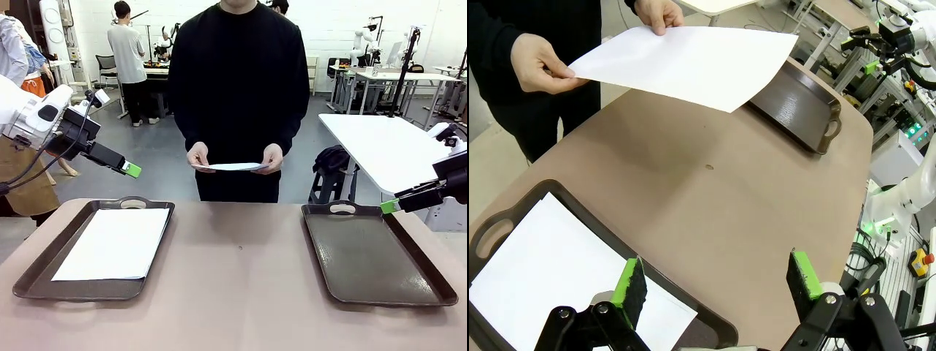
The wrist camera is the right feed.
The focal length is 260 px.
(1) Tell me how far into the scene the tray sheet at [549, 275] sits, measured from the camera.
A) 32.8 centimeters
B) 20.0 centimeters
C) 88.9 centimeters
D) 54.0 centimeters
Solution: A)
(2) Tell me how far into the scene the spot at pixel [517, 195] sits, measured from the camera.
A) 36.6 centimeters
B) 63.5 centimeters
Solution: A)
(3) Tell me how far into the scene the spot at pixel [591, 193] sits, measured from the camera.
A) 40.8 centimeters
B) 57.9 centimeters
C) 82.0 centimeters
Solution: A)
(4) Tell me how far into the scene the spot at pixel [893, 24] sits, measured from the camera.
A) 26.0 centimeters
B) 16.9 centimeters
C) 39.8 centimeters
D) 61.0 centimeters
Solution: C)
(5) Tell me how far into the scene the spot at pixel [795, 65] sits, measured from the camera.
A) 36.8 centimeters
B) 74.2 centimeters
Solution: B)
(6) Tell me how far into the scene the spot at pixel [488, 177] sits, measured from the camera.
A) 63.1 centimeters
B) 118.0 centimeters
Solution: B)
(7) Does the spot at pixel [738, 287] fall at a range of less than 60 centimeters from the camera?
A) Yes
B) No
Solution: A)
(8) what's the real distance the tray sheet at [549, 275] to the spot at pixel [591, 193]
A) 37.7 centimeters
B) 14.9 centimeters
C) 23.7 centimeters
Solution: B)
